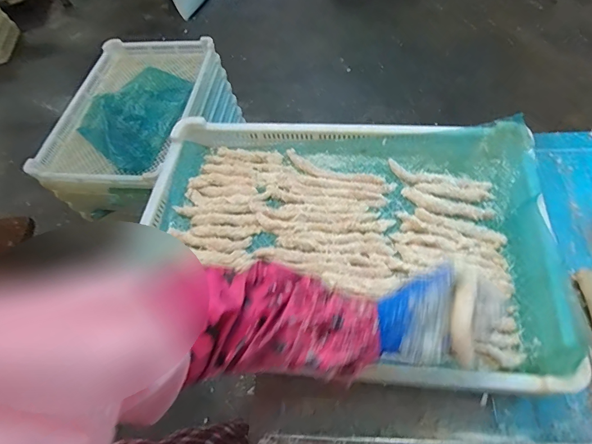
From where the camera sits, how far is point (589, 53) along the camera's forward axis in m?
2.00

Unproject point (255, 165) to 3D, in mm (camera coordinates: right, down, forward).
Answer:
(-68, -99, 642)

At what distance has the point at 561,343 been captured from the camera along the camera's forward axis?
0.40 metres

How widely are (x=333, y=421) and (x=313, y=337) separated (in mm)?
248

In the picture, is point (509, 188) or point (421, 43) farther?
point (421, 43)

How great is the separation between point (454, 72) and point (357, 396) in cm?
207.9

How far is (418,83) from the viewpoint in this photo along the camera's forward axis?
2.03 m

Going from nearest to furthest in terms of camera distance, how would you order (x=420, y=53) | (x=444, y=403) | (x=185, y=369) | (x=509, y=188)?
(x=185, y=369) → (x=444, y=403) → (x=509, y=188) → (x=420, y=53)

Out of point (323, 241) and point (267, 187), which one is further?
point (267, 187)

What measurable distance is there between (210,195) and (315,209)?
0.18 metres

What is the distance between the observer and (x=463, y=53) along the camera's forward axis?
2.07m

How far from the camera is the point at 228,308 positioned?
0.32 meters

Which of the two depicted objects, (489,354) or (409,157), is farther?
(409,157)

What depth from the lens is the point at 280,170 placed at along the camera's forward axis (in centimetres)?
62.2

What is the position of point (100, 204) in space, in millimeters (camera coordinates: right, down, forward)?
(-606, -55, 1203)

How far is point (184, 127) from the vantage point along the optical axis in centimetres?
65.9

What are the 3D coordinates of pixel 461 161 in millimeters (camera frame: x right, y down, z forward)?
(275, -101, 579)

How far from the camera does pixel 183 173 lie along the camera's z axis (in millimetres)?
653

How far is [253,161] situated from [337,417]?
1.381ft

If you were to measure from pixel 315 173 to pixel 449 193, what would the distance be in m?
0.22

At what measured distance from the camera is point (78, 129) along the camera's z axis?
1.22 metres

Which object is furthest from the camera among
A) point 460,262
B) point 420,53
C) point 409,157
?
point 420,53

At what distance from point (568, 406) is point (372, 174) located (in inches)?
16.67
